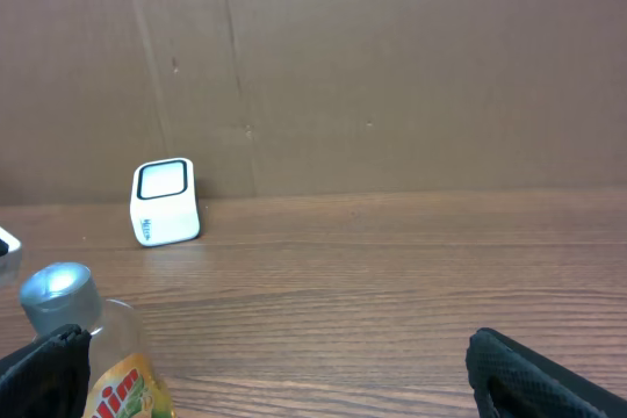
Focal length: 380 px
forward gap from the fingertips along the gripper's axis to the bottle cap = 74 mm
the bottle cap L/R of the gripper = left
